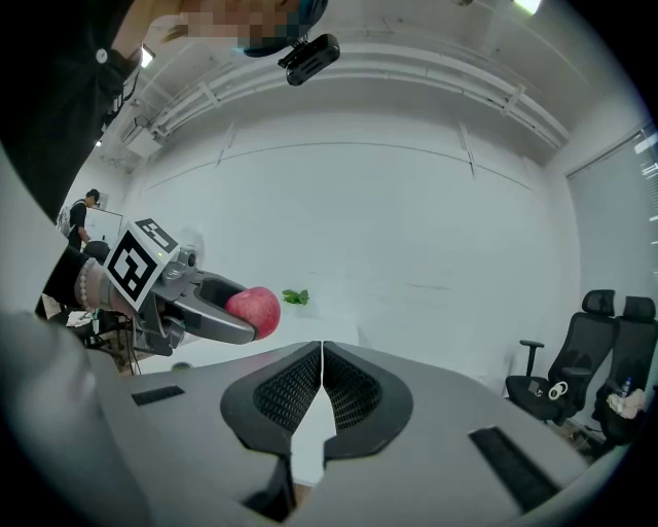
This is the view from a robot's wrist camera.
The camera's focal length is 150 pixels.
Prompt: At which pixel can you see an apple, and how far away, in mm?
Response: (254,310), 171 mm

